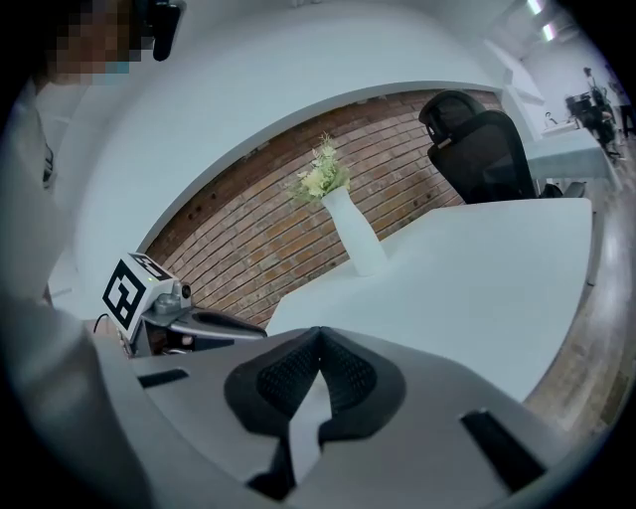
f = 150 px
Under 30 cm from the camera, point [354, 116]? (Y/N)
Answer: N.
What's the range from the camera to point [258, 227]?
Answer: 73.0 cm.
Which is farther away in this picture, point [389, 302] or point [193, 169]?
Answer: Point [193, 169].
